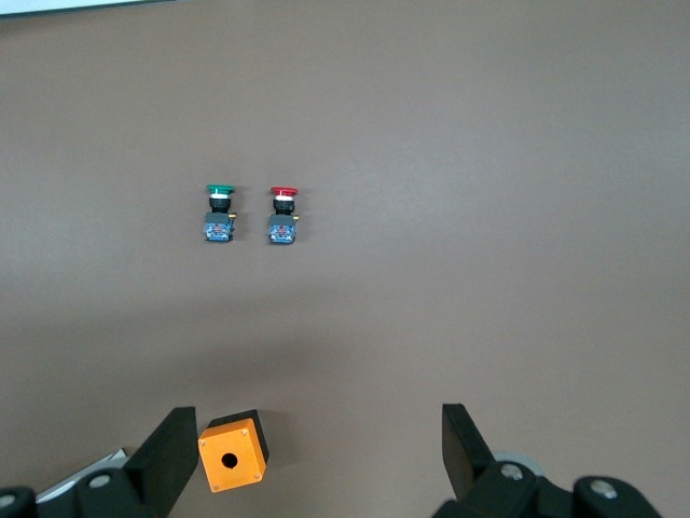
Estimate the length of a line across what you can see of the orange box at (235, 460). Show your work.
Real size ≈ 9.5 cm
Opposite edges: (225, 417), (242, 485)
Apparent size = √((242 − 225)² + (485 − 417)²) = 70 px
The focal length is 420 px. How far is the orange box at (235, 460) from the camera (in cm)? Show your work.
Distance from the camera = focal length × real size ÷ apparent size = 420 × 9.5 ÷ 70 = 57.0 cm
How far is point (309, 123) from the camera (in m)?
0.596
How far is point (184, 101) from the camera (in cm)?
59.1
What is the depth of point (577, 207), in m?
0.611
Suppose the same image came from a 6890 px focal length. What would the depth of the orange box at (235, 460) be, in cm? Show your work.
Distance from the camera = focal length × real size ÷ apparent size = 6890 × 9.5 ÷ 70 = 935.1 cm
